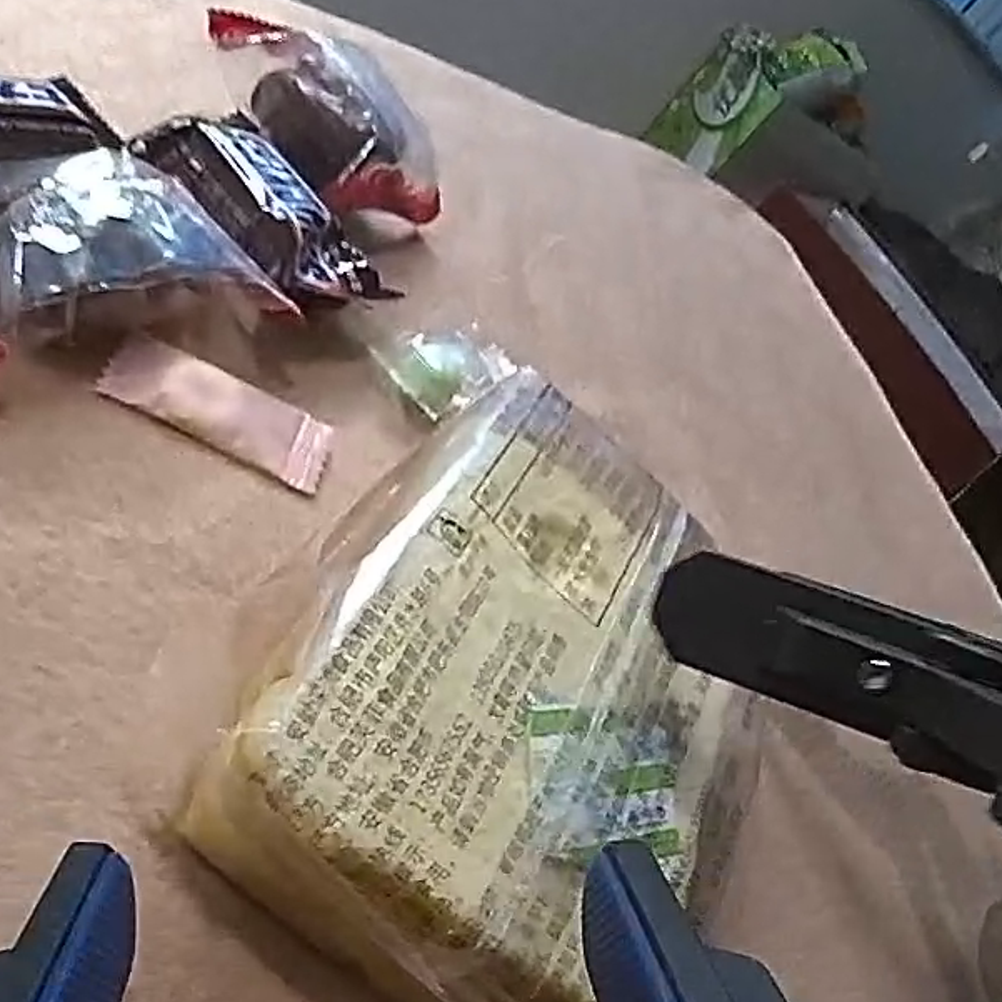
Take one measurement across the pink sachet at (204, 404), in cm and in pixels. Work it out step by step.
Real span ≈ 5.0 cm
Edges: (112, 358), (328, 466)
Span in the image = sqrt((328 - 112)^2 + (466 - 358)^2) = 241 px
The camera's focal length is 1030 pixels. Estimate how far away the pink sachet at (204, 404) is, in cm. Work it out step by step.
Depth = focal length * real span / span in the image = 1030 * 5.0 / 241 = 21.4 cm
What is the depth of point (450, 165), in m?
0.334
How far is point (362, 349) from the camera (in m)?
0.246
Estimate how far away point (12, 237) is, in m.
0.176
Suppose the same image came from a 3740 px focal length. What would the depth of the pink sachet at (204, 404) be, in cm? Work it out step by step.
Depth = focal length * real span / span in the image = 3740 * 5.0 / 241 = 77.6 cm
